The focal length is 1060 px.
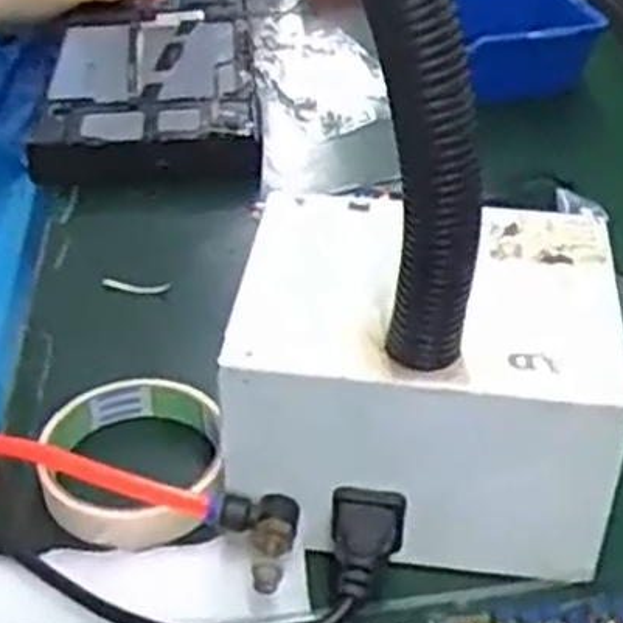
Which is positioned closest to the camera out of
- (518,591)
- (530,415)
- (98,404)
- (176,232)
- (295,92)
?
(530,415)

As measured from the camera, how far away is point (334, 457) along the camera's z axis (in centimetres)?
42.2

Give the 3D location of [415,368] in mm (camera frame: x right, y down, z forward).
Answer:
(39, 21, 398)

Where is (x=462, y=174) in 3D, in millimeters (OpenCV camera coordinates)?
(52, -48, 365)

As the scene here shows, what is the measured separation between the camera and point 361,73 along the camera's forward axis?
0.804 meters

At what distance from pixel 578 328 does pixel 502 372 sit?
4.1 cm

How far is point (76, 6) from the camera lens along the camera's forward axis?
885 millimetres

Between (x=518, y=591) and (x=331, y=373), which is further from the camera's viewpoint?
(x=518, y=591)

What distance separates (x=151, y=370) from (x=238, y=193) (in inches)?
7.23

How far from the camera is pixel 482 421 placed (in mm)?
398

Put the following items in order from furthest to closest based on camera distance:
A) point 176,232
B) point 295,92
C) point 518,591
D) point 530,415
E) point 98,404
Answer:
1. point 295,92
2. point 176,232
3. point 98,404
4. point 518,591
5. point 530,415

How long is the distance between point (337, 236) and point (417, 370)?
0.093 m

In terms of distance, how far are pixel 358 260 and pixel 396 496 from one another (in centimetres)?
9.9

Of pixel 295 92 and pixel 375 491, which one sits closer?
pixel 375 491

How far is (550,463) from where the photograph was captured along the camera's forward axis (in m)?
0.410

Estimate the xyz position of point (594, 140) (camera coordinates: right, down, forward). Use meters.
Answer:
(0.210, -0.127, 0.780)

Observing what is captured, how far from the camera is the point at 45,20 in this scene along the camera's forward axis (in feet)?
2.940

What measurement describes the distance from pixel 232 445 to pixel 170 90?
41.2cm

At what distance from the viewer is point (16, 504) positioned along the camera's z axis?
19.05 inches

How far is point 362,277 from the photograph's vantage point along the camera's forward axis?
44.2 cm

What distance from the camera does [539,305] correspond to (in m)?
0.427

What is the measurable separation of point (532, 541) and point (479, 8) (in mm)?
452

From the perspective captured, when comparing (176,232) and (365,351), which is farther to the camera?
(176,232)
